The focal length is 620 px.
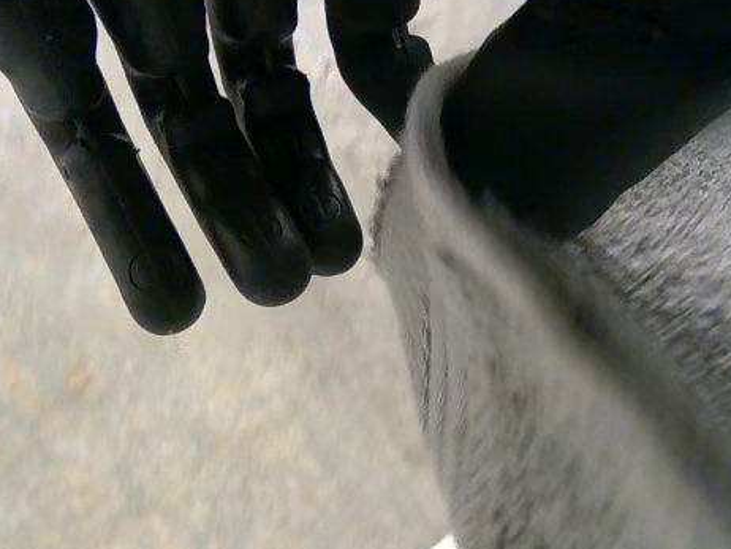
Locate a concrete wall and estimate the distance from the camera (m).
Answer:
(26,480), 0.636 m

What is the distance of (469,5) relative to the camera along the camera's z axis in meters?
0.837

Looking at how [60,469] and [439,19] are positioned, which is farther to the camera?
[439,19]

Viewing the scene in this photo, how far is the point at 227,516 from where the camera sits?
694 millimetres

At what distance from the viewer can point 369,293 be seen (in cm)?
76.5

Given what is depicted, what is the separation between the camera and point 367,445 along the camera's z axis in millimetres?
749

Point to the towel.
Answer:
(659, 451)

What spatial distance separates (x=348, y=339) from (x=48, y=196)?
0.373 m

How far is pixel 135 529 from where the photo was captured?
0.663 m

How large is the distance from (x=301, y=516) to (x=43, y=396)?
0.321 metres

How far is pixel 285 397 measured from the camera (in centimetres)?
72.4

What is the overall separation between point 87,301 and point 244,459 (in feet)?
0.821

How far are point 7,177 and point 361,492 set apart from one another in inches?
21.12

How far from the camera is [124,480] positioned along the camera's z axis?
0.664 meters

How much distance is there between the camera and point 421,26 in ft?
2.664

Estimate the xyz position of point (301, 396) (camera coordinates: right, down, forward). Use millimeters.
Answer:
(-77, 145, 730)

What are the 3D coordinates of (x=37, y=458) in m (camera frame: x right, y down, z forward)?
(-0.353, 0.197, 0.641)
